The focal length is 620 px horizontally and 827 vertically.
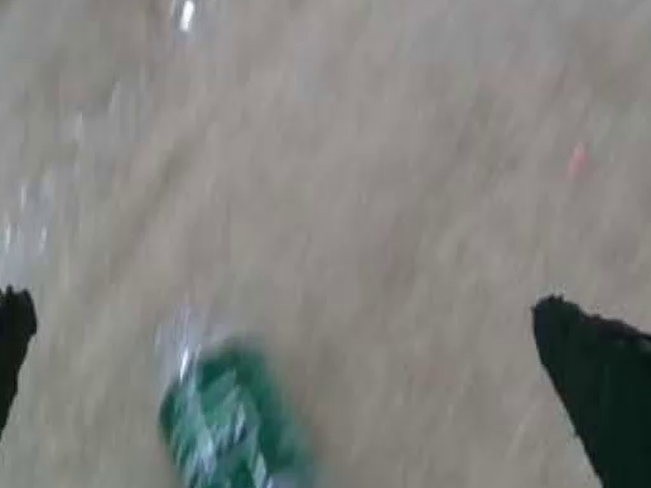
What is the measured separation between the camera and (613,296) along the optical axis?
319 millimetres

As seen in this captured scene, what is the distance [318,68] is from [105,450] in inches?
9.03

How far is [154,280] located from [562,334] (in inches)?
11.37

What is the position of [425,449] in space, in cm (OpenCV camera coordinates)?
(4.8, 7.5, 30.1)

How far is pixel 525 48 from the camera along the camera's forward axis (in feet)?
1.296

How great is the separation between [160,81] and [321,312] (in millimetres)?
193

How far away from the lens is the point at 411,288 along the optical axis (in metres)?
0.339

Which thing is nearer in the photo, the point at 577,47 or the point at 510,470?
the point at 510,470

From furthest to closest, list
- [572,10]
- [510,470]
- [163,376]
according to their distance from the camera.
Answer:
[572,10]
[163,376]
[510,470]

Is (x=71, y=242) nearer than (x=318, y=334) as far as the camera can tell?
No

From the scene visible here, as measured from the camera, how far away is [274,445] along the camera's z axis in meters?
0.258

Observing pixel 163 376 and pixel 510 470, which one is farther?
pixel 163 376

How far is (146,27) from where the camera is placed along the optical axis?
46.9 centimetres

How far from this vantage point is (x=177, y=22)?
465mm

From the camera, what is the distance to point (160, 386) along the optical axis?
1.105ft

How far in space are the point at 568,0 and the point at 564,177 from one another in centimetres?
10.0

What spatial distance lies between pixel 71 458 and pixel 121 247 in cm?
10.7

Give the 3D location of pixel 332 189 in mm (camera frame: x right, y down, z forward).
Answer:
(3, -24, 376)

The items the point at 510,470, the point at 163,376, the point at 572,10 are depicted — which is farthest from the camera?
the point at 572,10

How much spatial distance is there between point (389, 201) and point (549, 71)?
0.110m

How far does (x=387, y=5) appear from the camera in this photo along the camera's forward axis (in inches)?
16.98

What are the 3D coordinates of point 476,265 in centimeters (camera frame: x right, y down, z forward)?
(7.8, 1.0, 33.9)

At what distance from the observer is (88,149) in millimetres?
426
